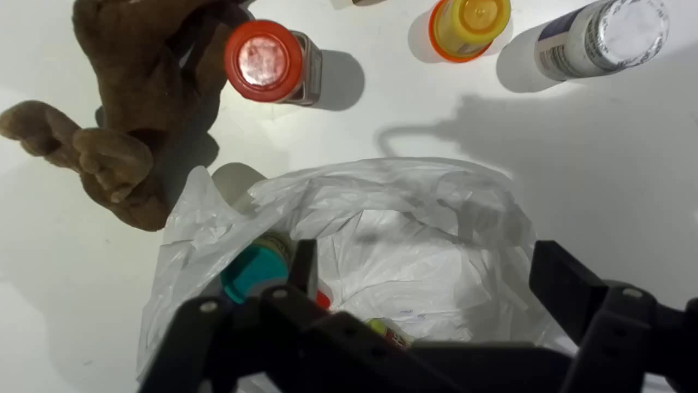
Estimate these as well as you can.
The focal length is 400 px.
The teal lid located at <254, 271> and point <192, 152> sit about 11.7cm from each other.
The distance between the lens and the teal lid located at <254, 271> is 30.6cm.
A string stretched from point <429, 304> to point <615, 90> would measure 23.0cm.
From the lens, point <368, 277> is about 35.6cm away.
